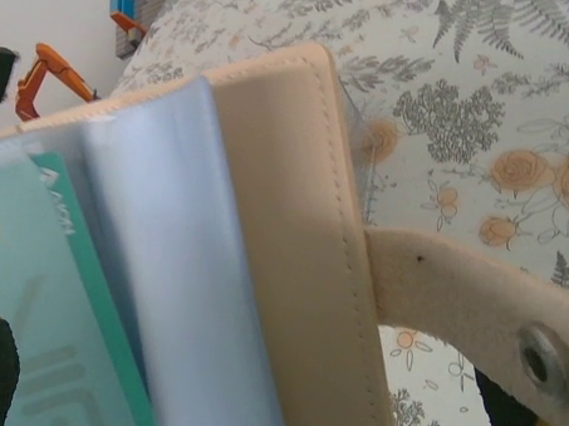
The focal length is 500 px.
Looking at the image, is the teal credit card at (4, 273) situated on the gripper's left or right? Confirmed: left.
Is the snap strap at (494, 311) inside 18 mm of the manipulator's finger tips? no
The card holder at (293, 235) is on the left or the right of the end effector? My answer: right.
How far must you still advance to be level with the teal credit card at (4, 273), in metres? Roughly 0.032 m ahead of the tips.
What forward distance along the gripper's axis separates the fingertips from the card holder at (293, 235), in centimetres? Still 3.1 cm.
